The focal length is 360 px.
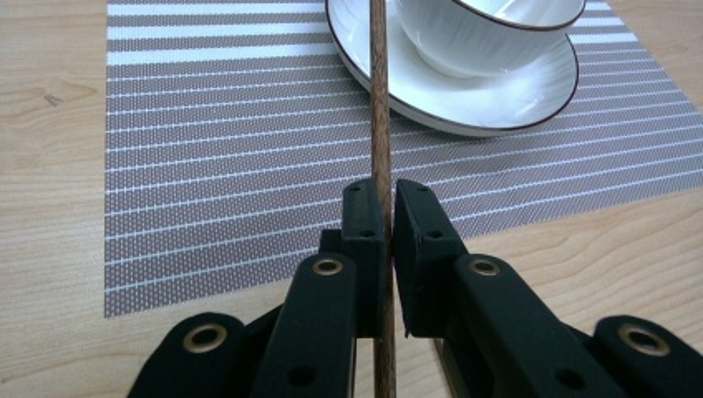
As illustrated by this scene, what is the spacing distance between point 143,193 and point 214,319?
0.492ft

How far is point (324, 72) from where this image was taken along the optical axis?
24.7 centimetres

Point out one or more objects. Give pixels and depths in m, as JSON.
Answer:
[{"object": "thin brown wooden chopstick", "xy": [380, 125], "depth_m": 0.109}]

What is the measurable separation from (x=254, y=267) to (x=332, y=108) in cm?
11.3

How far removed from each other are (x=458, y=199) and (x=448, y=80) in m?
0.090

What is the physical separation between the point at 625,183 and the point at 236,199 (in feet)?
0.860

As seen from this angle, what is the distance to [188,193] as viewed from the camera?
0.188 metres

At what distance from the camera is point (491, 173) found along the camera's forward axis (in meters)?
0.232

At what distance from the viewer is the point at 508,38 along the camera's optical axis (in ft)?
0.630

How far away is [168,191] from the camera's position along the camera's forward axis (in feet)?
0.614

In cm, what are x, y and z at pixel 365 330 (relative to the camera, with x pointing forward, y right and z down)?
(8.0, 0.3, 2.9)

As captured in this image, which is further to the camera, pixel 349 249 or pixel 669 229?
pixel 669 229

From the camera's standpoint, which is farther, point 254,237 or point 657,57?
point 657,57

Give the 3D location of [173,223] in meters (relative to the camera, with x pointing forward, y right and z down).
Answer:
(0.180, -0.090, 0.012)

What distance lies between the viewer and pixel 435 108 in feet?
0.781

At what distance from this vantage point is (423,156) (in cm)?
22.8

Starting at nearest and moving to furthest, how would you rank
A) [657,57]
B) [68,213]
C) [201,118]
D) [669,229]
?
[68,213], [201,118], [669,229], [657,57]

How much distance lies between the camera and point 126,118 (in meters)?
0.202
